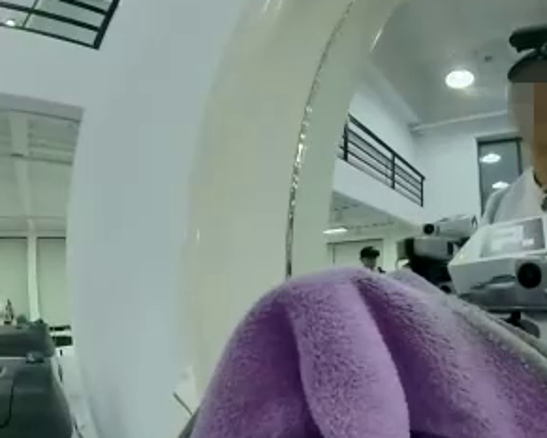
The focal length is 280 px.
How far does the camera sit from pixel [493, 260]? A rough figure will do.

Approximately 17 cm.

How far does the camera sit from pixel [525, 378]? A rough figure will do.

Approximately 6 cm.

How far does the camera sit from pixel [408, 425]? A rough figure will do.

Approximately 7 cm.

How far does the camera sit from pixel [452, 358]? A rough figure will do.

Approximately 7 cm.

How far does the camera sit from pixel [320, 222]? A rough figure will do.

Approximately 17 cm.

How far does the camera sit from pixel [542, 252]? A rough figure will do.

Approximately 14 cm.

